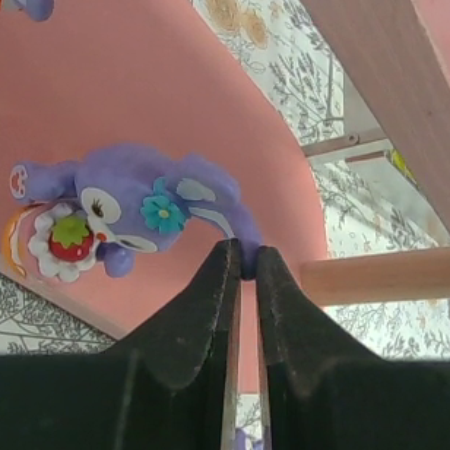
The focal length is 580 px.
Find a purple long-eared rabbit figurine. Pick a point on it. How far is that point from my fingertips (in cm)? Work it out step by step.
Where the fingertips would meet: at (247, 258), depth ≈ 14.9 cm
Purple long-eared rabbit figurine: at (136, 197), depth ≈ 16.7 cm
Ahead = object depth - fingertip depth = 16.7 - 14.9 = 1.8 cm
Right of the fingertips ≈ -3.2 cm
Down from the fingertips ≈ -1.5 cm
Distance = √(ahead² + right² + down²) = √(1.8² + (-3.2)² + (-1.5)²) = 4.0 cm
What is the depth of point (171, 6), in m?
0.303
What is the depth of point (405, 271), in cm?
33.0
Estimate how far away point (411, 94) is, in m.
0.096
